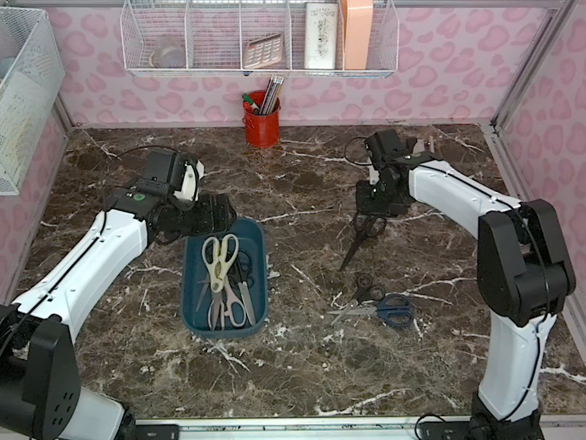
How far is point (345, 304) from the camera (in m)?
0.911
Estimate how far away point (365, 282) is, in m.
0.940
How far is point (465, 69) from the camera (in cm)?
114.2
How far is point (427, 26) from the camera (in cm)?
104.8
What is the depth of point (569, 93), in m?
1.010
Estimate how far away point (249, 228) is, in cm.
95.7
